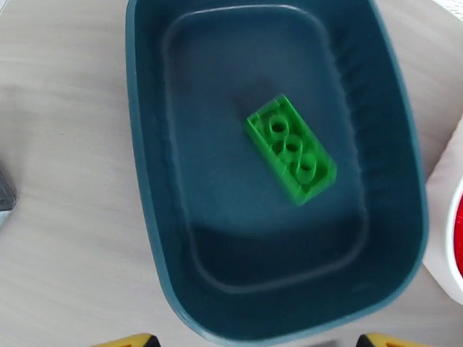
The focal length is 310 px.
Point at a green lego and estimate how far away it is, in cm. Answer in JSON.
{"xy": [287, 142], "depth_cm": 19.4}
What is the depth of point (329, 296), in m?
0.19
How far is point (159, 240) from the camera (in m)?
0.14
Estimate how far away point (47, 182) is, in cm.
19.1
